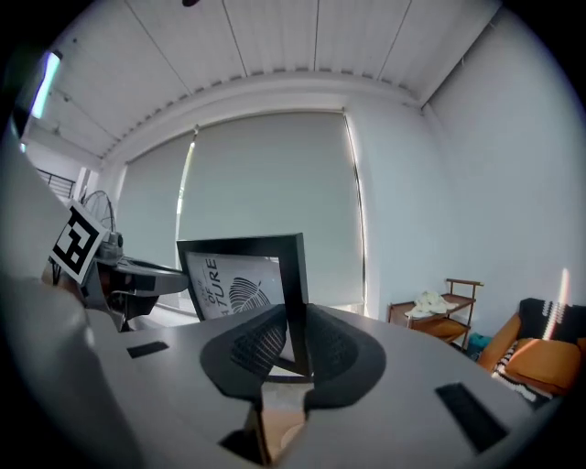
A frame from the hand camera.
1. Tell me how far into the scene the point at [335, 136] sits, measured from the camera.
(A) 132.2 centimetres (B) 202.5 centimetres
A
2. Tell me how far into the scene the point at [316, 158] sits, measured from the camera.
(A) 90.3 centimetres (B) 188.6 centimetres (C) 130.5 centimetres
C
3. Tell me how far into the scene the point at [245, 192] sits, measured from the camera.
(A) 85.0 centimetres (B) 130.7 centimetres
B
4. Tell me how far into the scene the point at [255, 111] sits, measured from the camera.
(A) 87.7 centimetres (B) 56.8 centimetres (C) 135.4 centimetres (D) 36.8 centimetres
C
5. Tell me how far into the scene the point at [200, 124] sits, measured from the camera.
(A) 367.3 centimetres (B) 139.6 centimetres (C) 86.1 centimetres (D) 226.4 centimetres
B
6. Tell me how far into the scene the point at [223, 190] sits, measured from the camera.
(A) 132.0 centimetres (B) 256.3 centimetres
A
